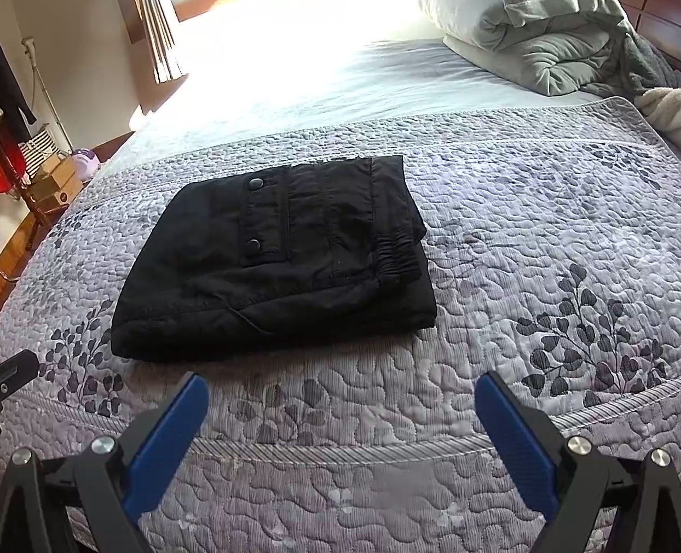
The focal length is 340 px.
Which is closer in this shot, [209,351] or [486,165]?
[209,351]

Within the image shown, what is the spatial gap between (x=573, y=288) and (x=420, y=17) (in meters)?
1.725

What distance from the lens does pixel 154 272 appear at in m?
0.331

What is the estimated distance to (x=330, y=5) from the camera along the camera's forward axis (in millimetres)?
1373

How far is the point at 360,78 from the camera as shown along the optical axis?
0.926 m

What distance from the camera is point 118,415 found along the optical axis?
284mm

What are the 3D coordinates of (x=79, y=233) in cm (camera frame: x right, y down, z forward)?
(-57.1, -10.0, 57.5)

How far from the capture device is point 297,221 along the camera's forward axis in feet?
1.089

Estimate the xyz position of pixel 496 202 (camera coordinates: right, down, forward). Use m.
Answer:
(0.212, -0.102, 0.419)

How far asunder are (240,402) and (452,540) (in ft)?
0.724

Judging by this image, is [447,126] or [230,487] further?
[447,126]

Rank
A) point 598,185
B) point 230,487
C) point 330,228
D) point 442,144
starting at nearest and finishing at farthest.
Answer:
point 230,487, point 330,228, point 598,185, point 442,144

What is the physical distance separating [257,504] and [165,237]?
0.302 metres

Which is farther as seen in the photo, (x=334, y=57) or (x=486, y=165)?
(x=334, y=57)

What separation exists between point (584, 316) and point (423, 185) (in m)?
0.291

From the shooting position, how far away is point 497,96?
29.31 inches

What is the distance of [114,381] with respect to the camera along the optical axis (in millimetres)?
312

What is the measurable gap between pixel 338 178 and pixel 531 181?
324 mm

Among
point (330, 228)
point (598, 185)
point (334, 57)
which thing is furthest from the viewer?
point (334, 57)

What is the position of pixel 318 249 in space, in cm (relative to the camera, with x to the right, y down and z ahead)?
(-2.1, -2.5, 31.3)

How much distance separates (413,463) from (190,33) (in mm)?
2207

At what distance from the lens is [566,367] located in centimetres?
25.7

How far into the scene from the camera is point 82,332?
37.4cm
